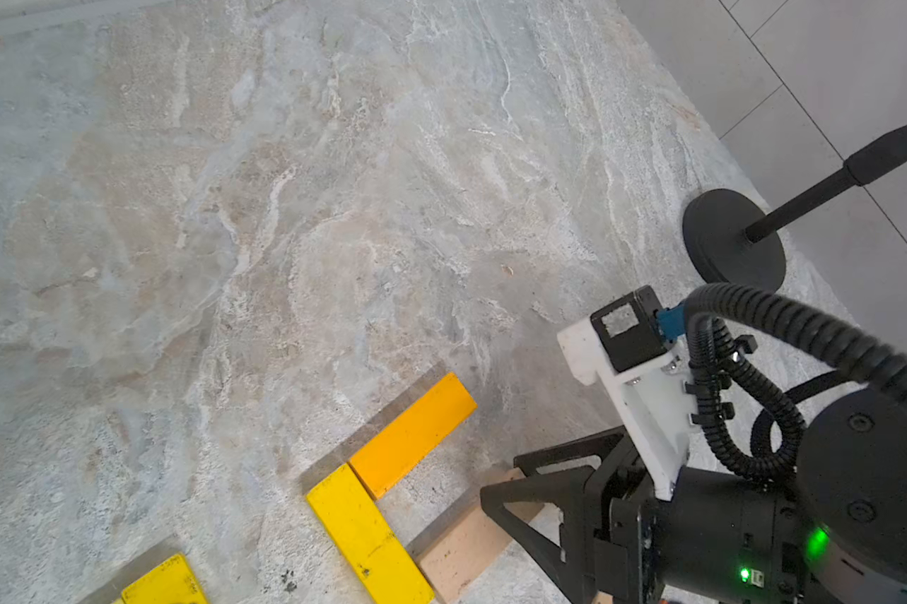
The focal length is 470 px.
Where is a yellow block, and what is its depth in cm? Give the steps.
Location: (343, 507)
Opposite edges: (349, 563), (393, 534)
Apparent size = √((393 − 349)² + (563 − 534)²) = 53 px
Physical size ≈ 2.8 cm
Distance from the camera = focal length × physical size ÷ apparent size = 470 × 2.8 ÷ 53 = 24.8 cm
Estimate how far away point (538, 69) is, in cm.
46.1
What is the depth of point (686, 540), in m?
0.22
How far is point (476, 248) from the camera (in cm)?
37.3
